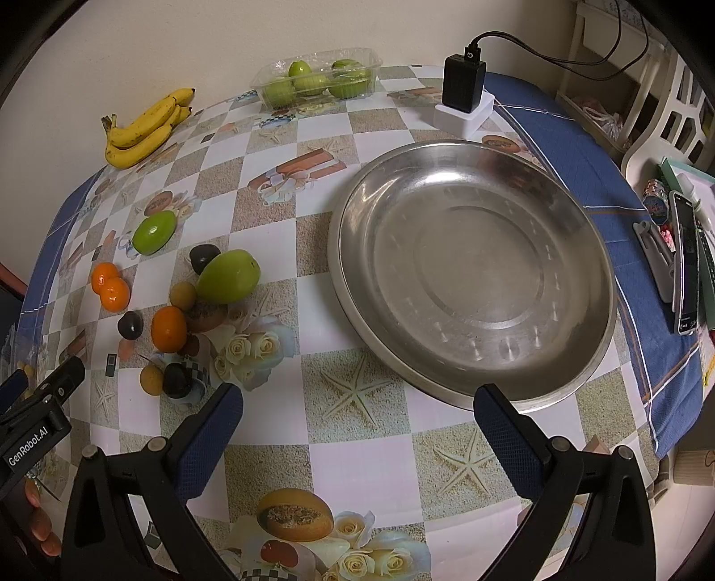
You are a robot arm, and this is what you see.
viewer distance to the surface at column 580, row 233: 0.176 m
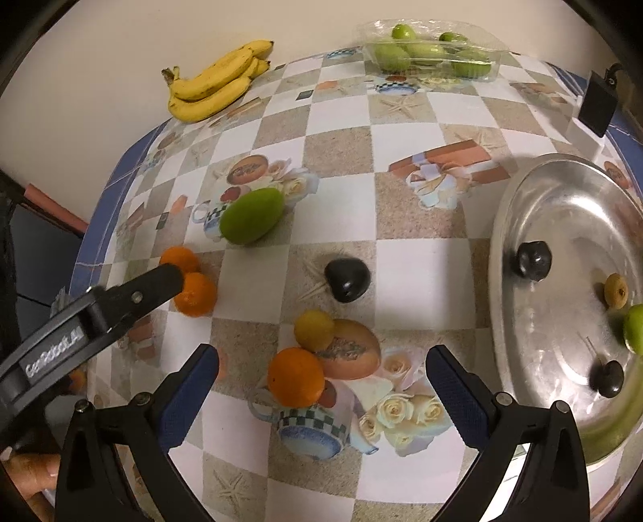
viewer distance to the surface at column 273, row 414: 0.149 m
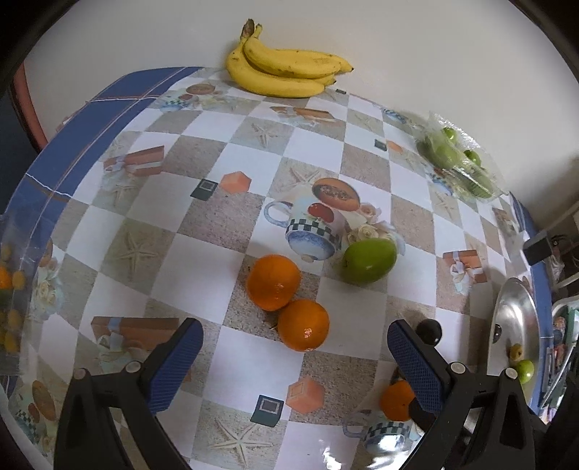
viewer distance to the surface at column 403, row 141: 0.296 m
